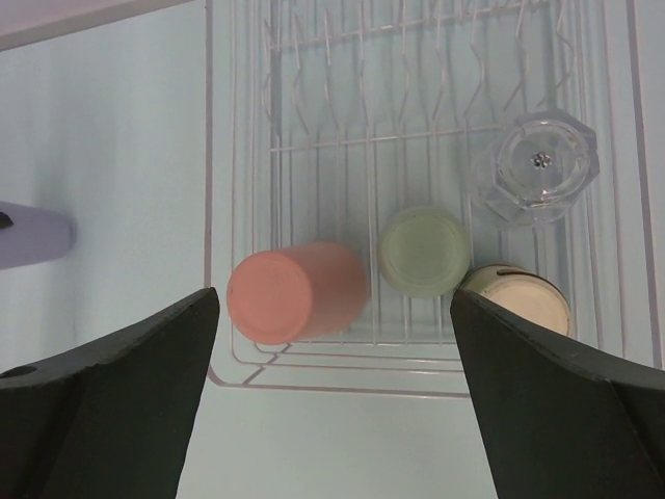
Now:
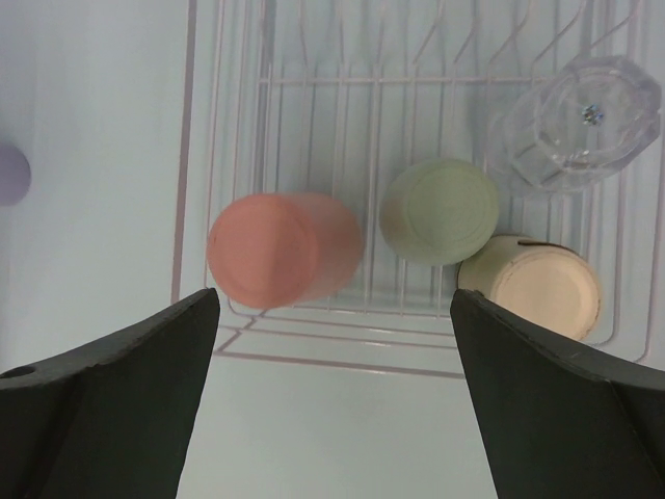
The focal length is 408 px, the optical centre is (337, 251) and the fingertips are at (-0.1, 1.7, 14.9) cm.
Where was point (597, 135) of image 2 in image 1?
[548, 176]
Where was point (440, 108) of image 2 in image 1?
[427, 158]
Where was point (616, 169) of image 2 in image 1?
[570, 203]
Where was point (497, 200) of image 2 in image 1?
[463, 239]
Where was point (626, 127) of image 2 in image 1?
[571, 167]
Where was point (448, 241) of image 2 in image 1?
[424, 278]
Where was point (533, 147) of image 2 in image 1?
[496, 190]
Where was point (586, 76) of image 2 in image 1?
[531, 128]
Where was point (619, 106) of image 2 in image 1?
[563, 150]
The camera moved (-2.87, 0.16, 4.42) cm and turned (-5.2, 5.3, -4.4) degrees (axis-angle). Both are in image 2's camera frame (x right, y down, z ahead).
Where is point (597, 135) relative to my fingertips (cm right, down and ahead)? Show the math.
Match in image 1: (548, 176)
Lens distortion: small
With the camera's turn undone = (548, 176) rotated by (5.2, -5.3, 4.4) degrees = (512, 156)
Shift in x = 512 - 597 = -85 px
Pixels from centre = 512 - 337 = 175 px
Depth = (focal length * move right - pixels from centre * move ahead) / shift = (408 * (-2.87) - 175 * 4.42) / (-85) = (-1170.96 - 773.5) / (-85) = -1944.46 / (-85) = 22.9 cm
Right of the camera ≈ 14.9 cm
Down from the camera ≈ -6.6 cm
From the fingertips = (right, down, depth) - fingertips = (14.9, -6.6, 22.9) - (-0.1, 1.7, 14.9) = (15.0, -8.3, 8.0) cm
Would closing now pinch that exact spot? no
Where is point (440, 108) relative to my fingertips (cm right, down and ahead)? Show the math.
Match in image 1: (427, 158)
Lens distortion: small
With the camera's turn undone = (427, 158) rotated by (5.2, -5.3, 4.4) degrees = (398, 126)
Shift in x = 398 - 440 = -42 px
Pixels from centre = 398 - 337 = 61 px
Depth = (focal length * move right - pixels from centre * move ahead) / shift = (408 * (-2.87) - 61 * 4.42) / (-42) = (-1170.96 - 269.62) / (-42) = -1440.58 / (-42) = 34.3 cm
Right of the camera = (x - centre x) * depth / focal length = (440 - 337) * 34.3 / 408 = 8.7 cm
Down from the camera = (y - centre y) * depth / focal length = (108 - 251) * 34.3 / 408 = -12.0 cm
From the fingertips = (right, down, depth) - fingertips = (8.7, -12.0, 34.3) - (-0.1, 1.7, 14.9) = (8.8, -13.7, 19.4) cm
Would closing now pinch that exact spot? no
